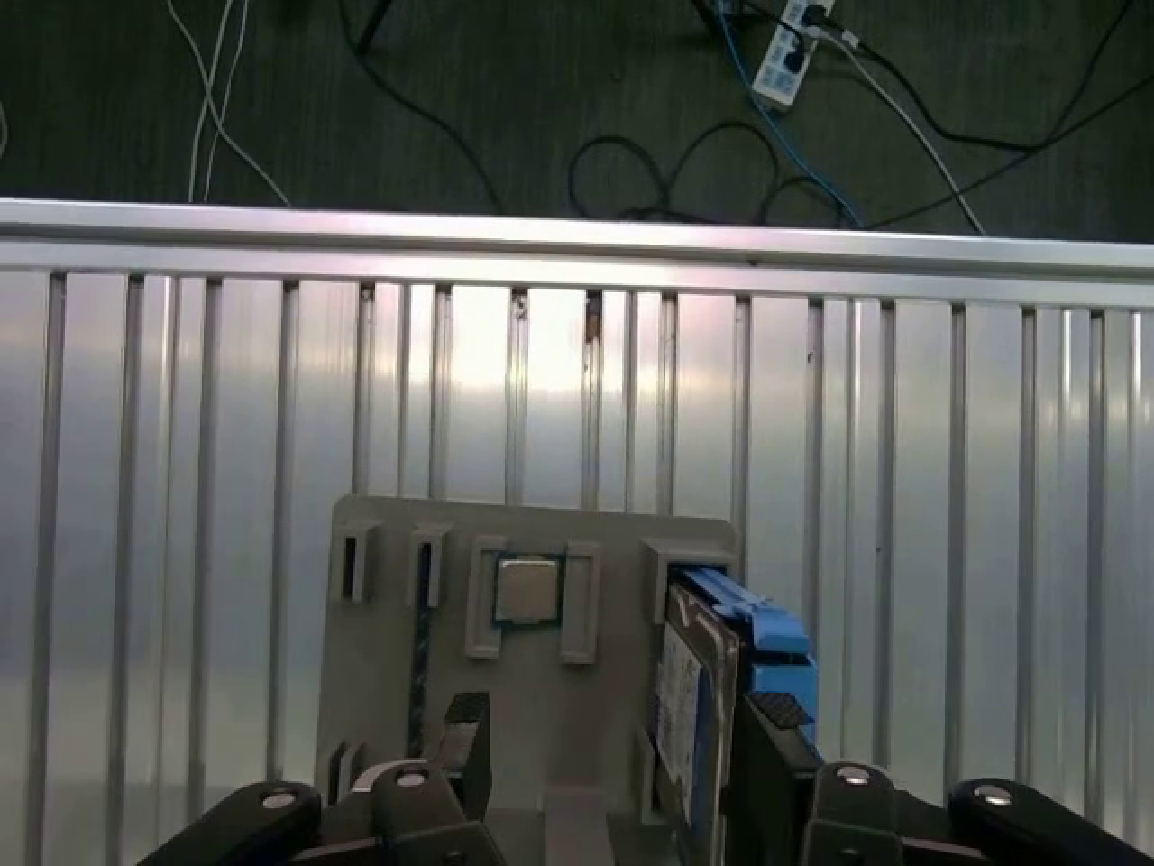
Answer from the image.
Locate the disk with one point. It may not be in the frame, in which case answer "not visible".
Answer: <691, 695>
